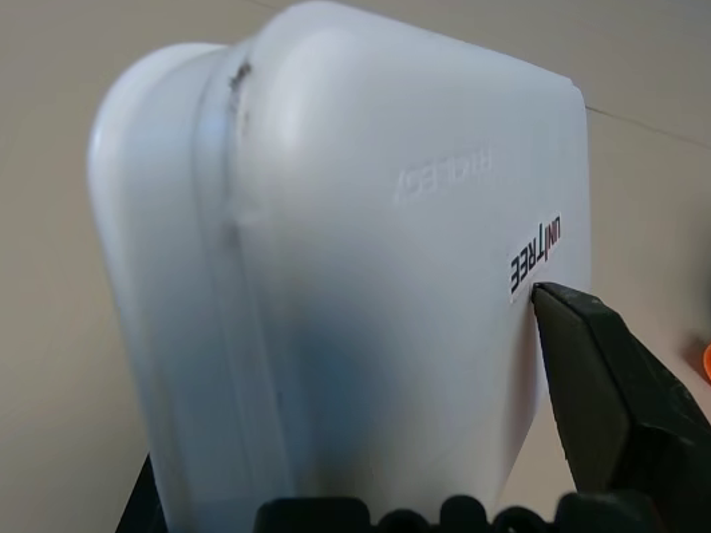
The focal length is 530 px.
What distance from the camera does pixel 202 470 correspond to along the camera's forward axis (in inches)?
2.73

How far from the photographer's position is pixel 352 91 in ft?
0.21

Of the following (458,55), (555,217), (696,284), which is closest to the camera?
(458,55)

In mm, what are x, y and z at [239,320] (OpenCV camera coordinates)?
(-13, 6, 62)

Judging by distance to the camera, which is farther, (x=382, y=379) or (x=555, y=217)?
(x=555, y=217)

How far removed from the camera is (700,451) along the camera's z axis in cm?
6.8

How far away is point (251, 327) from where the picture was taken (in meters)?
0.06

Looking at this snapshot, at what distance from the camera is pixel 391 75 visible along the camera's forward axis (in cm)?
7.2

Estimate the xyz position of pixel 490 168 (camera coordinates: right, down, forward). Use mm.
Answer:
(26, -19, 101)

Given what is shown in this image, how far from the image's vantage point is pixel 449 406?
88 millimetres

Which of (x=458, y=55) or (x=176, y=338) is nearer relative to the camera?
(x=176, y=338)

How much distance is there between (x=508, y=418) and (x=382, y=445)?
5.0 cm

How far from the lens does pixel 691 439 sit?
0.228 feet

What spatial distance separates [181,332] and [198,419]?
12 mm

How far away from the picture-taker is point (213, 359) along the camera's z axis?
0.07m

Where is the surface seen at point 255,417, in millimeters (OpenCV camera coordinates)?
(-12, 18, 64)

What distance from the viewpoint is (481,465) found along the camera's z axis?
0.10m

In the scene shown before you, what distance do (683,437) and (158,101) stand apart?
8.2 centimetres

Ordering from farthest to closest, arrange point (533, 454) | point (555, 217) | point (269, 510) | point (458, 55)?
point (533, 454)
point (555, 217)
point (458, 55)
point (269, 510)

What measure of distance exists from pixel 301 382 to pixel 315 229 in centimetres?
1.8

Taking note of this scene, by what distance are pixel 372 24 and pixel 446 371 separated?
2.10 inches

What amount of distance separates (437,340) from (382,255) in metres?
0.02

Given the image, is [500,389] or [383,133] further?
[500,389]
